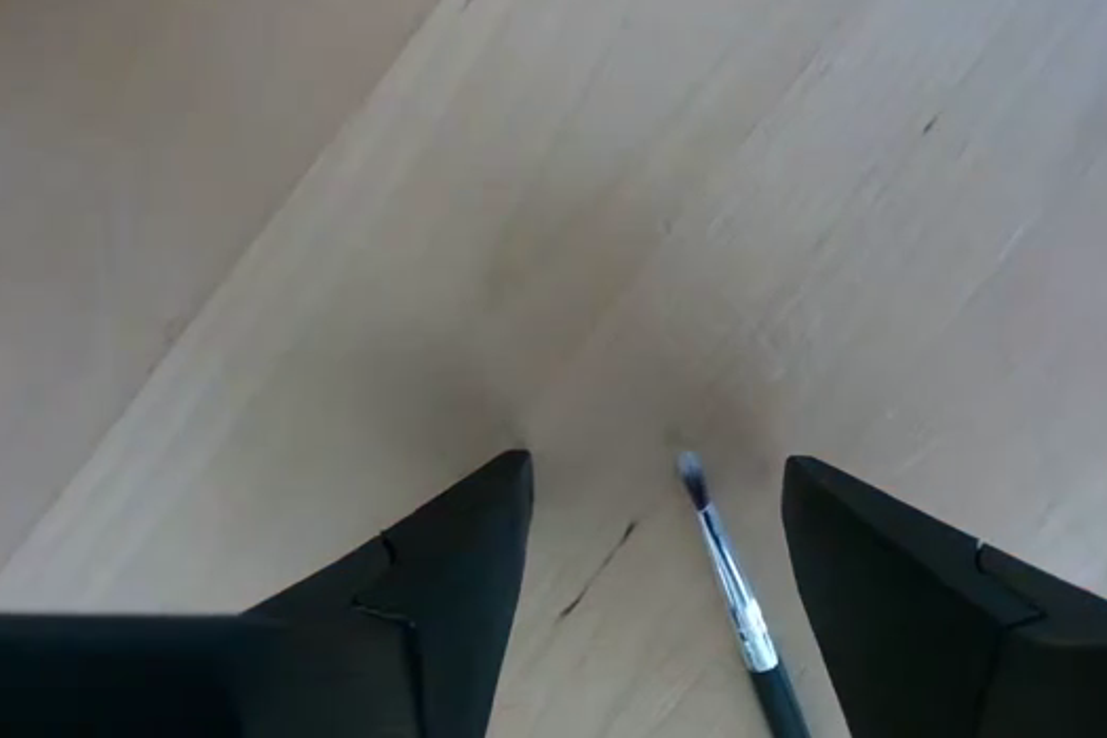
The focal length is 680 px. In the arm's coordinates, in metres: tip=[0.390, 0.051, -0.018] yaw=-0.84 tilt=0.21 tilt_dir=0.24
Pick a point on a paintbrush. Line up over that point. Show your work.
Paintbrush: pixel (774, 688)
Where the gripper would land: (653, 483)
Offset right in the image: about 0.017 m
Offset up in the image: about -0.030 m
Image right, in the arm's axes = (cos(yaw), sin(yaw)) = (cos(-0.84), sin(-0.84)) = (0.667, -0.745)
Image up, in the arm's axes = (-sin(yaw), cos(yaw)) = (0.745, 0.667)
Move = offset right * image right + offset up * image up = 0.017 * (0.667, -0.745) + (-0.030) * (0.745, 0.667) = (-0.011, -0.033) m
Goal = tip + move = (0.390, 0.051) + (-0.011, -0.033) = (0.379, 0.018) m
Distance to move = sqrt((-0.011)^2 + (-0.033)^2) = 0.035 m
Lined up before the move (within 0.02 m)? 0.035 >= 0.02, so no
